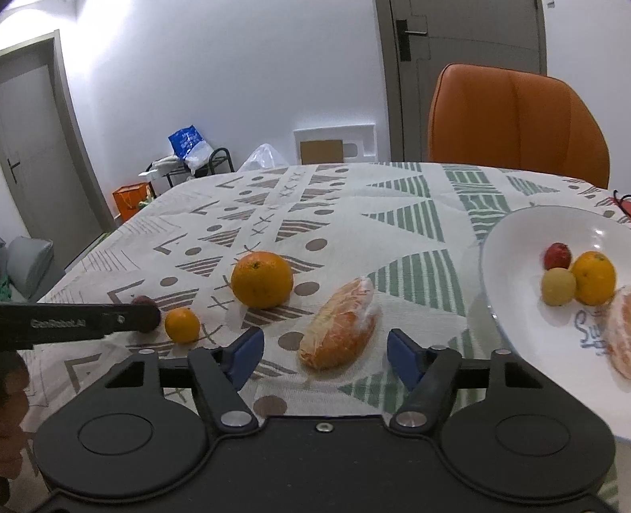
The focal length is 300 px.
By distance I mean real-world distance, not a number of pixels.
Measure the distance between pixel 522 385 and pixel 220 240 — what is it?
275 millimetres

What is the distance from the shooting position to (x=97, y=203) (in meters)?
2.071

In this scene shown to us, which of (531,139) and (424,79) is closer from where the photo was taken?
(531,139)

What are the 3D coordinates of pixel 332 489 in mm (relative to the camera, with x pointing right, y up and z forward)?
(2, -38, 38)

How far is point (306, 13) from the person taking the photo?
1.158 m

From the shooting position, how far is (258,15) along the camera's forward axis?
120.7 centimetres

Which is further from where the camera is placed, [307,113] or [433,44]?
[307,113]

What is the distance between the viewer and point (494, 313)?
12.1 cm

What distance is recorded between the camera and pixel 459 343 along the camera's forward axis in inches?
5.89

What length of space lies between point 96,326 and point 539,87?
0.830 m

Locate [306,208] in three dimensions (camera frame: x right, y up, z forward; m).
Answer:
(-0.010, 0.049, 0.300)

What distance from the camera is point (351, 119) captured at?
57.62 inches

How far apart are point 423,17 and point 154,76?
1.687 metres

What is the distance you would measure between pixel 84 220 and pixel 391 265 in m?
2.788

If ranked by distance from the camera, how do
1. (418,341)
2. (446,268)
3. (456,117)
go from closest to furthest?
(418,341) < (446,268) < (456,117)

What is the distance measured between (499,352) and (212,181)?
0.479 metres

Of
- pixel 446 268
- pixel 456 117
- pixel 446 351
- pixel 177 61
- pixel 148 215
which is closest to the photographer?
pixel 446 351

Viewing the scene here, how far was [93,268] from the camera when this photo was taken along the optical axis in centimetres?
29.8

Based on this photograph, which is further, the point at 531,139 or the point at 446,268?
the point at 531,139

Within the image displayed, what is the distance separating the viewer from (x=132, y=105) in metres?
1.695

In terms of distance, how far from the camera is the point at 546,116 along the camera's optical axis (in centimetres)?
46.5

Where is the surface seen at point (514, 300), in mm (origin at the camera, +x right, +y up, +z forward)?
(122, -27, 152)

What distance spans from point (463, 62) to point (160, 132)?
1.937 m
